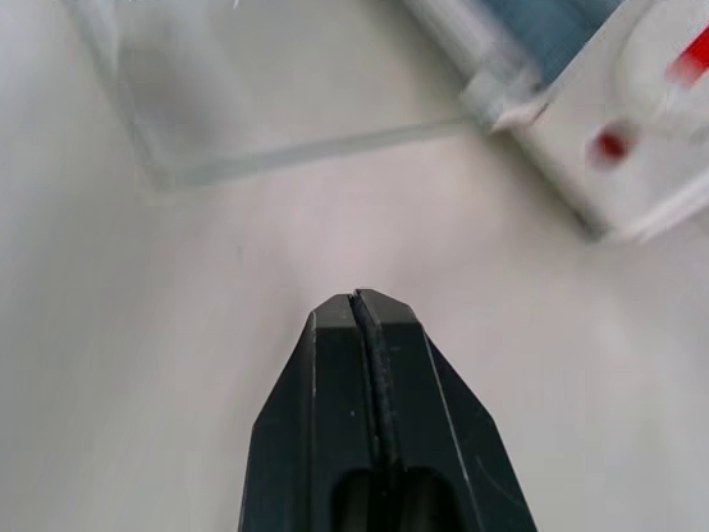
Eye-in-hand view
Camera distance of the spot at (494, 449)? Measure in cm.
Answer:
6.1 centimetres.
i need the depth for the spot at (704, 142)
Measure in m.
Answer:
0.178 metres.
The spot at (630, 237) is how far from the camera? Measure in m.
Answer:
0.210 metres.
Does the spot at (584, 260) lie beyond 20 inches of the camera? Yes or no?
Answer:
No.
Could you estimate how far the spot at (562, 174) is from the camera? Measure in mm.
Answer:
217 millimetres.
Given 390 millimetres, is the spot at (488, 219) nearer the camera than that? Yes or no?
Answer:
Yes.
